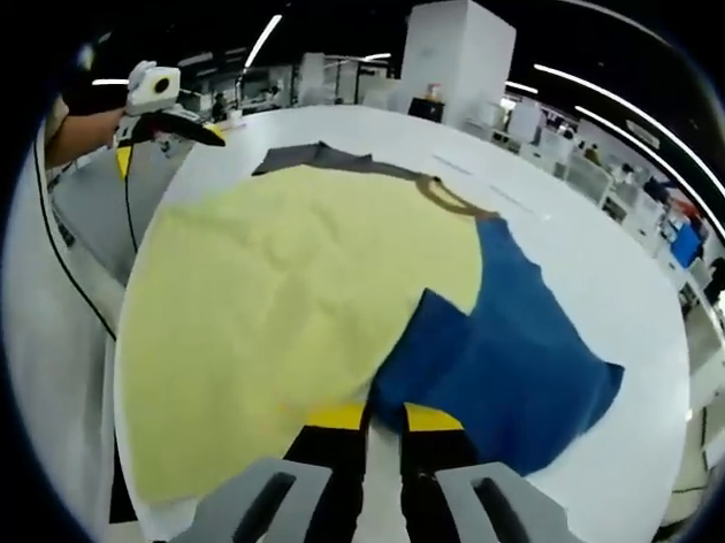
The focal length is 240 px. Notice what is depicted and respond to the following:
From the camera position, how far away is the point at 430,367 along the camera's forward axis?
0.125 metres

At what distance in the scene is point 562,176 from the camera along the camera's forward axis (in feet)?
4.830

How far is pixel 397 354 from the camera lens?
12.7cm

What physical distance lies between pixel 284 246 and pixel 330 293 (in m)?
0.074

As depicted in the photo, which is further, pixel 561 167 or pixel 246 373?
pixel 561 167

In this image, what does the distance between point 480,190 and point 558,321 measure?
281 millimetres

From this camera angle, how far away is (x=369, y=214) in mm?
257

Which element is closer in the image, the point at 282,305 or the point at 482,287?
the point at 282,305

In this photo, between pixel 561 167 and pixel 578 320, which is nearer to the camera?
pixel 578 320

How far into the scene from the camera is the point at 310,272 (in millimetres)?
186

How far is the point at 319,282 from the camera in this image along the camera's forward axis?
0.177 m

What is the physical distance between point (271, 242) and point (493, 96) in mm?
3505

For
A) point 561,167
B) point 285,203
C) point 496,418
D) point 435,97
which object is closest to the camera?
point 496,418

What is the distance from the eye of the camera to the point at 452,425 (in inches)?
3.07

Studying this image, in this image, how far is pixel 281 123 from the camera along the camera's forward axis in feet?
2.713

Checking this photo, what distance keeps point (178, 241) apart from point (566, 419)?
38.8cm

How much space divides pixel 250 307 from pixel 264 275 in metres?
0.033

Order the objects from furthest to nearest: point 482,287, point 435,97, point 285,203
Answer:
point 435,97, point 285,203, point 482,287

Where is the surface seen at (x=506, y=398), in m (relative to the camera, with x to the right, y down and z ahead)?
(0.088, 0.077, 0.115)

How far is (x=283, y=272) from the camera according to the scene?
18.6 centimetres

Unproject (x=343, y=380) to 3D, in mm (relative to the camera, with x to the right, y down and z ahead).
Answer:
(-11, 58, 120)

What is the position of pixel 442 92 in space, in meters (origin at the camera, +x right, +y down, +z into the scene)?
(0.892, -2.139, 2.191)

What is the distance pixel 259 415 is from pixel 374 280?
4.74 inches
